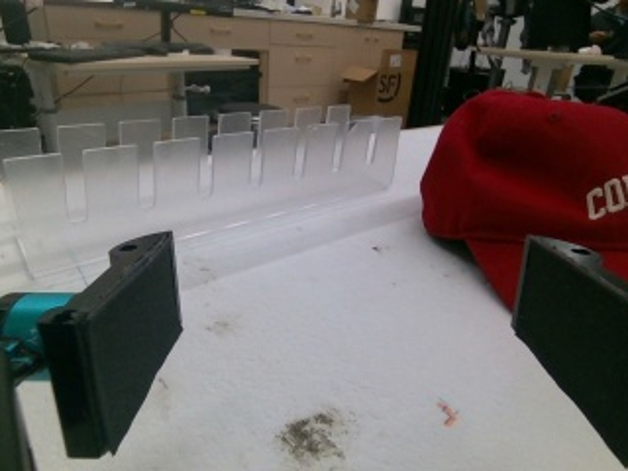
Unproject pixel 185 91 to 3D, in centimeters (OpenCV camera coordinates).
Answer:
(-61.3, -68.6, 200.9)

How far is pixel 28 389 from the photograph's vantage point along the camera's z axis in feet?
0.54

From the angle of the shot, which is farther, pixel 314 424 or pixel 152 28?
pixel 152 28

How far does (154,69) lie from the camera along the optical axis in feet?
4.59

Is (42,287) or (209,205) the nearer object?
(42,287)

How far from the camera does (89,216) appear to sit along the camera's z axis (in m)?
0.24

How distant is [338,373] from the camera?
18.6cm

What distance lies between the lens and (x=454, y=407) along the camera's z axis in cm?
17.4

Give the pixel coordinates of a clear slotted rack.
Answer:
(203, 177)

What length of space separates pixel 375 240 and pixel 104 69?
128.6cm

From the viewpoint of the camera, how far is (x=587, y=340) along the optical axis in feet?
0.25

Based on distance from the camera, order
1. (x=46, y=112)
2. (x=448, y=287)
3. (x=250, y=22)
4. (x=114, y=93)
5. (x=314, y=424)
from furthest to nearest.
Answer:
(x=250, y=22) > (x=114, y=93) > (x=46, y=112) > (x=448, y=287) > (x=314, y=424)

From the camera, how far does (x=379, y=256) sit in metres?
0.29

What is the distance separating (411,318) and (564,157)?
156mm

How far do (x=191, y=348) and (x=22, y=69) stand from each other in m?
2.67

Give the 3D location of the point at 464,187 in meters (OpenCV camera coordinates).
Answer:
(0.100, -0.032, 0.286)

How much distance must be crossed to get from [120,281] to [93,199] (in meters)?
0.19

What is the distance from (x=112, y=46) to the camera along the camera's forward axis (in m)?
1.60
